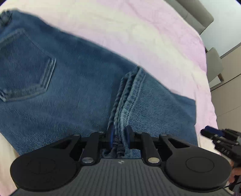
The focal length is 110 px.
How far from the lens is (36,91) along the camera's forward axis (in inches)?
4.96

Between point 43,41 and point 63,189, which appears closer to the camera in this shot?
point 63,189

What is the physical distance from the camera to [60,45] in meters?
0.163

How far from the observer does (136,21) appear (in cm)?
36.2

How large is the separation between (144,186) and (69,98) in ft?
0.466

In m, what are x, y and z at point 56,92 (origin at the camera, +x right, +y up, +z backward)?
(-0.092, 0.011, -0.140)

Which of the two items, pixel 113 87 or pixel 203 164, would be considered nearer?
pixel 203 164

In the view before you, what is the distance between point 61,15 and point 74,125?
0.266 m

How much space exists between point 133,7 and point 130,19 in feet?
0.599

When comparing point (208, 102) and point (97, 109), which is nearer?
point (97, 109)

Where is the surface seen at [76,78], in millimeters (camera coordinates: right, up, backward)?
(-69, 34, -162)

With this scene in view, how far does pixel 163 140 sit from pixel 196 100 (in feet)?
1.320

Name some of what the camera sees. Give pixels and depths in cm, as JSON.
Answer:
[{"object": "pink bedspread", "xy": [150, 37], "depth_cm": 36.0}]

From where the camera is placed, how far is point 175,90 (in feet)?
0.999

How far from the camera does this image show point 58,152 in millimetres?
61

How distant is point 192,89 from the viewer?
393mm

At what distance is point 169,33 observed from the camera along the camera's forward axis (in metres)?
0.494

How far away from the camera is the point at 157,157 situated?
0.063m
